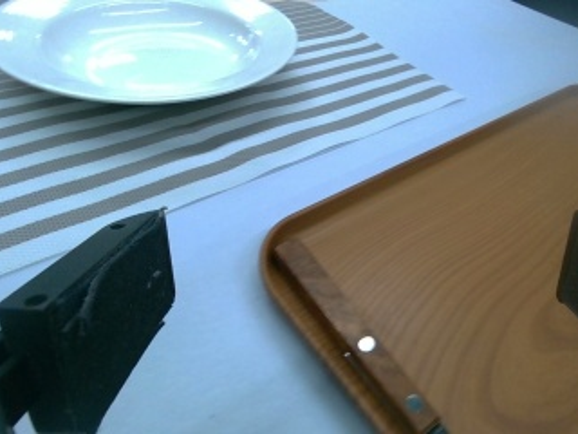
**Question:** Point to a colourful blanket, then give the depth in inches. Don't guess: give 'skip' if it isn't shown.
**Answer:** skip

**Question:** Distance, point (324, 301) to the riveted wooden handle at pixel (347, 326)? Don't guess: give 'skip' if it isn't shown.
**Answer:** 0.6 inches

